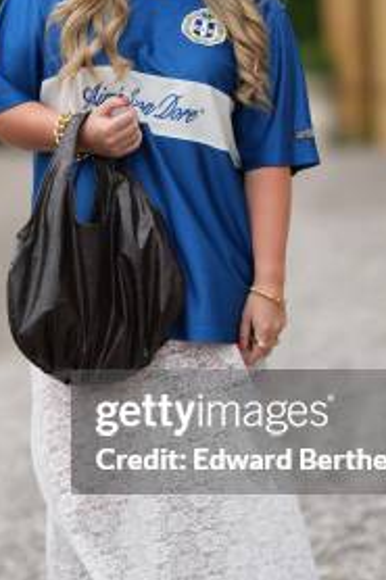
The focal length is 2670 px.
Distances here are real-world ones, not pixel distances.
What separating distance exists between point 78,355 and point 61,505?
0.27m

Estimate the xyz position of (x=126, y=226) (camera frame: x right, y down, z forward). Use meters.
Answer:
(-0.11, -0.10, 4.34)

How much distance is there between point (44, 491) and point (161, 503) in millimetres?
226

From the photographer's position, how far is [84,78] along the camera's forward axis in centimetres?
443

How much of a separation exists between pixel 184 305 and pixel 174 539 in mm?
387

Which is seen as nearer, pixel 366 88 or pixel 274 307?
pixel 274 307

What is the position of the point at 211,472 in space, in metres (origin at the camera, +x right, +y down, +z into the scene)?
(0.03, 0.30, 4.44)

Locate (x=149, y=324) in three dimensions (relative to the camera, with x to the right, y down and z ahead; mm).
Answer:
(-71, 56, 4346)

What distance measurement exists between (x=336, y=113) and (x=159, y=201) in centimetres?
2490

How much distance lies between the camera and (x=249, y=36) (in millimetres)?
4409

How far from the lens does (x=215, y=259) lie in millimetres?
4423

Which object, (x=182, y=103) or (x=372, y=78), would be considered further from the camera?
(x=372, y=78)

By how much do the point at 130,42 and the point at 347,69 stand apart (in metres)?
24.7

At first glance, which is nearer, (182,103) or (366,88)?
(182,103)

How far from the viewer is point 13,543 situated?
7.38 meters

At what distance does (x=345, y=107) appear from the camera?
2921cm

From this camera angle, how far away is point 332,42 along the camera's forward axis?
98.8 feet

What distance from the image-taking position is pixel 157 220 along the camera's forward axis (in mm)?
4369

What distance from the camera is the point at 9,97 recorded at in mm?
4463

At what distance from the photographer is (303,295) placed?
12.8 m

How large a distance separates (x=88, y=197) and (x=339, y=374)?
0.65m
